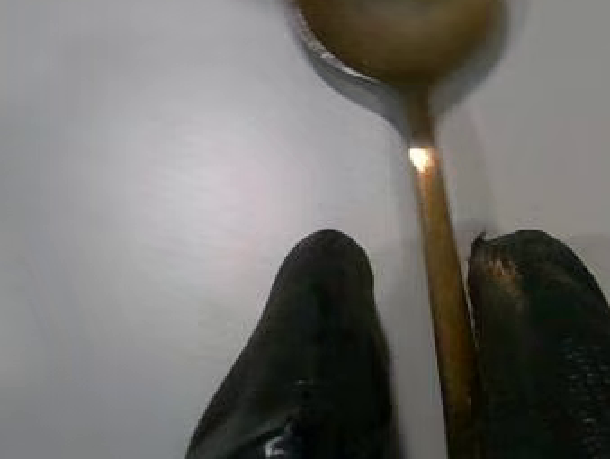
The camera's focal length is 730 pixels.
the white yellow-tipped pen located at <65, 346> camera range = Not in this picture
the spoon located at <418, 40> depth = 12 centimeters
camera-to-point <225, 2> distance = 13 centimeters
